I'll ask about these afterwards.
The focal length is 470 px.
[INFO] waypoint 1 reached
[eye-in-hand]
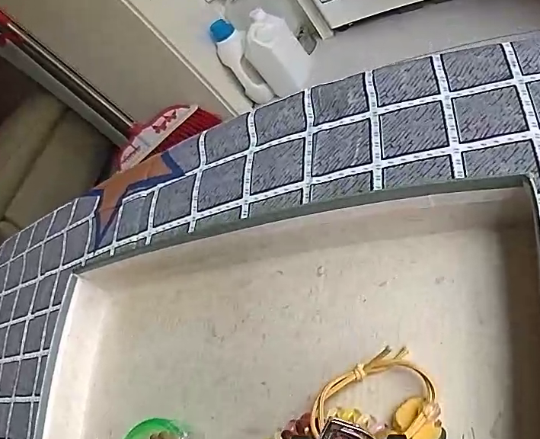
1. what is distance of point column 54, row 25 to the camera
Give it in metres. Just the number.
0.948
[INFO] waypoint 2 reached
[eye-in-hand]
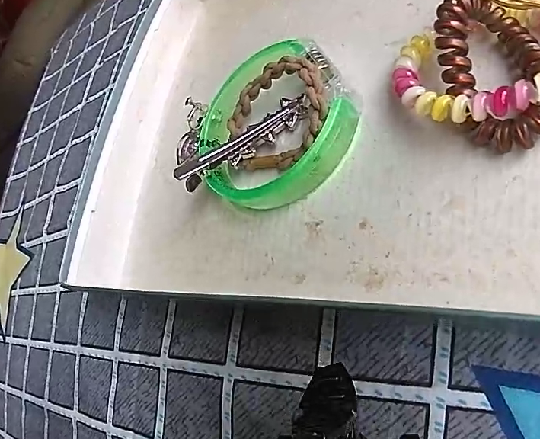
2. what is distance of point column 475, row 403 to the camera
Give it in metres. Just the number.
0.122
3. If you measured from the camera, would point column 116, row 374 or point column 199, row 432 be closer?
point column 199, row 432
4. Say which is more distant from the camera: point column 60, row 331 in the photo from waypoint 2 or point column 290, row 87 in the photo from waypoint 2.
point column 60, row 331 in the photo from waypoint 2
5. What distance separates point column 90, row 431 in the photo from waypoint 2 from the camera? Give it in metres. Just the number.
0.234
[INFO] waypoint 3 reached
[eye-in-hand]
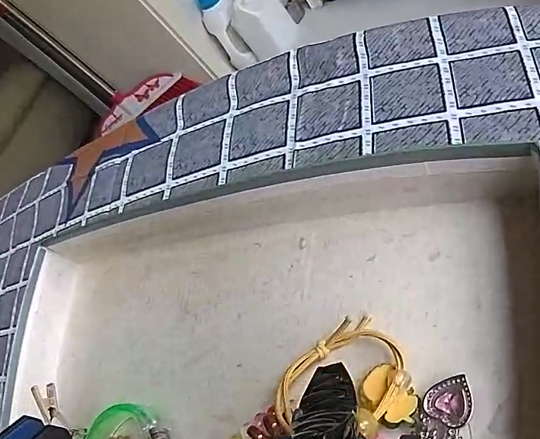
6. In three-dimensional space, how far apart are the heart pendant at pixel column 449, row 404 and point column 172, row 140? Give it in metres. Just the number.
0.239
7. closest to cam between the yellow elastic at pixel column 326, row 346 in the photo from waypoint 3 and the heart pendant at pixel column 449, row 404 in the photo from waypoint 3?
heart pendant
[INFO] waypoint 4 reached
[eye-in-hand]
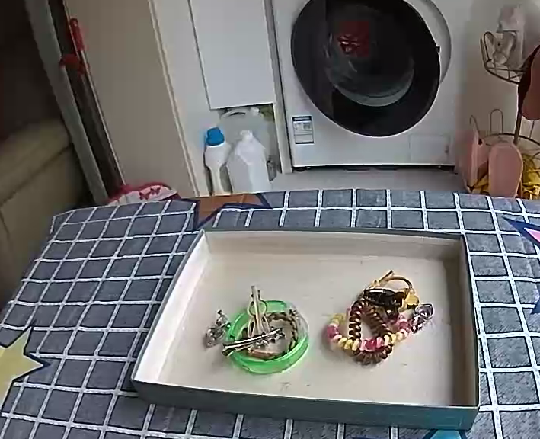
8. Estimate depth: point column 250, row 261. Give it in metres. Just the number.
0.524
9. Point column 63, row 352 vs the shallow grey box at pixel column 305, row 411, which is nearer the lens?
shallow grey box at pixel column 305, row 411
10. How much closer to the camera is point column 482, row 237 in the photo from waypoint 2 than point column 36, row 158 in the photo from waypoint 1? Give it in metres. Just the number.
1.024
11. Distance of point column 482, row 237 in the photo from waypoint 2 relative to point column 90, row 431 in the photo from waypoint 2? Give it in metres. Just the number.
0.227
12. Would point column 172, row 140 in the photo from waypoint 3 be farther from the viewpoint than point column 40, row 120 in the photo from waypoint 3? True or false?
false
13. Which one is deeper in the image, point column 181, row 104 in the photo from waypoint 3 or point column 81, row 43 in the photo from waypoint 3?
point column 81, row 43 in the photo from waypoint 3
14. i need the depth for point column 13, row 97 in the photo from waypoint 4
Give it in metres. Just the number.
1.466
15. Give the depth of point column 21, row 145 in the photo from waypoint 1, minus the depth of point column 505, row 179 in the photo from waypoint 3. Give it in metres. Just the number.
0.950
